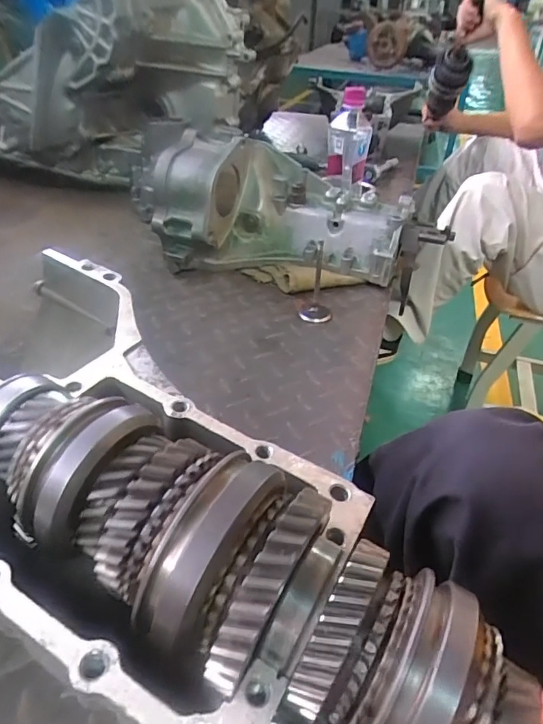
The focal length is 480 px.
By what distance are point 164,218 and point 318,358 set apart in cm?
28.3

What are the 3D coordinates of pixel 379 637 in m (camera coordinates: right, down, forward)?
(0.036, 0.092, 0.161)

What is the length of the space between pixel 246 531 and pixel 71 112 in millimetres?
864

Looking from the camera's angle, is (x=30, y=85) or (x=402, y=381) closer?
(x=30, y=85)

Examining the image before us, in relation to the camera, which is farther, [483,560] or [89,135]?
[89,135]

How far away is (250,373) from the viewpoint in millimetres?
473

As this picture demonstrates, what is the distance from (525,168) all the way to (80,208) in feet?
3.937

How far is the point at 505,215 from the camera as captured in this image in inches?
38.19

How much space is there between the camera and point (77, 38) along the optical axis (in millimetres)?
723

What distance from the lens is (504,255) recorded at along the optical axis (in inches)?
39.77

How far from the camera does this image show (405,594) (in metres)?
0.173

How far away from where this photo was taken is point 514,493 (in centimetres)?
28.9

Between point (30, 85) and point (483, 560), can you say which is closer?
point (483, 560)

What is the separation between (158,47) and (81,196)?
0.963ft

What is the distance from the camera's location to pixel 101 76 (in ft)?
2.548

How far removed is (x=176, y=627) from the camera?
6.59 inches

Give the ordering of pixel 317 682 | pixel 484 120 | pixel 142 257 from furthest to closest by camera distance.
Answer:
pixel 484 120
pixel 142 257
pixel 317 682

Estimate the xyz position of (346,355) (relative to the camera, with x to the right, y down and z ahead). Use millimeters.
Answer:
(79, -7, 508)

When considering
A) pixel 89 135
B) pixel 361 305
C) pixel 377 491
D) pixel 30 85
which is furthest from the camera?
pixel 89 135

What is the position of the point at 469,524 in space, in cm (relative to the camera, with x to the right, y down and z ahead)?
(11.7, 9.6, 28.4)

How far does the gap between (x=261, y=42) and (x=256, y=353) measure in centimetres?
100.8

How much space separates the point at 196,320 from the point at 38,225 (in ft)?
1.228

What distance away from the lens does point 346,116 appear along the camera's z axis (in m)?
0.720
